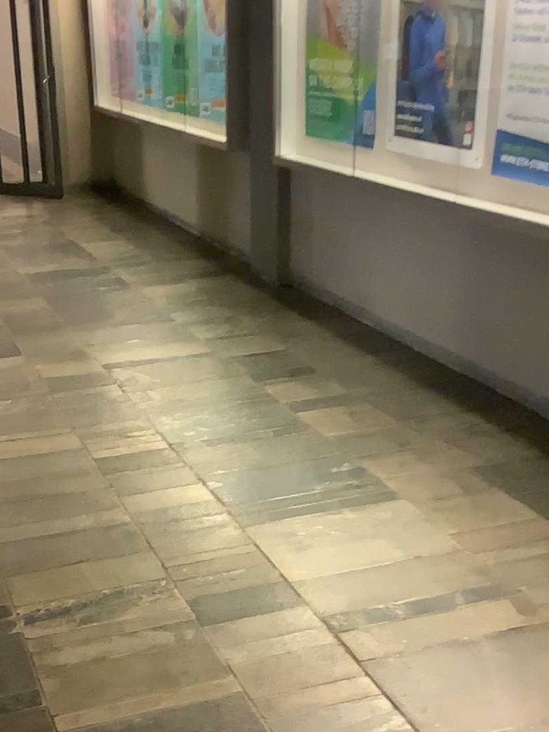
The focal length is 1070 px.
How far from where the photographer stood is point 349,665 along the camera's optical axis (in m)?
2.63

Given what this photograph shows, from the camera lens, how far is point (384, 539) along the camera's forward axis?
328 cm

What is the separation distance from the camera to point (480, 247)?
15.1ft

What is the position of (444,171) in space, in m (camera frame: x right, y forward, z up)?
(0.73, 4.71, 0.83)

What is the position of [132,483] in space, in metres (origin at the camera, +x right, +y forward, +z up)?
(-0.49, 3.68, -0.41)

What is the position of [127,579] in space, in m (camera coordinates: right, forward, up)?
(-0.42, 3.03, -0.61)

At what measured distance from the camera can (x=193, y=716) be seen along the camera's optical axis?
7.96 feet

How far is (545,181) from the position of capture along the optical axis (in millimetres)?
4074

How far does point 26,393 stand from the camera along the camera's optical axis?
457cm

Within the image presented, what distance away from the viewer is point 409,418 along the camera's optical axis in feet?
14.2

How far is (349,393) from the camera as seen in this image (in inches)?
181

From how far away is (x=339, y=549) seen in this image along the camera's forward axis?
3.22 m
